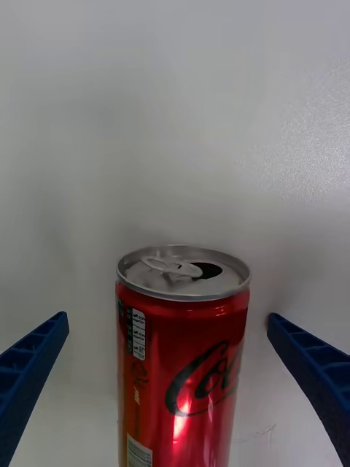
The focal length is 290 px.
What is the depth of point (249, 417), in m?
0.156
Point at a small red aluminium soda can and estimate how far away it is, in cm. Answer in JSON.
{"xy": [182, 351], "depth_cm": 9.3}
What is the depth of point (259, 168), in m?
0.123
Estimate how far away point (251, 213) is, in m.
0.129
